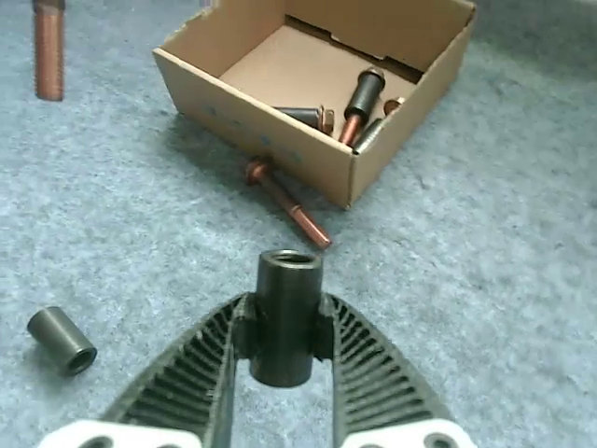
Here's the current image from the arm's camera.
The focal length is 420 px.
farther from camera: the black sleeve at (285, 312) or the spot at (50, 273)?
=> the spot at (50, 273)
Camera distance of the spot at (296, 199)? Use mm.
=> 264 mm
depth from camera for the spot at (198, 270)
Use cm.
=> 24.0 cm
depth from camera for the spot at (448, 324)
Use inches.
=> 8.6 in
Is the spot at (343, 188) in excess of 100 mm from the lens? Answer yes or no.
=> yes
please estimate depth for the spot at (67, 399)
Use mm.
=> 205 mm
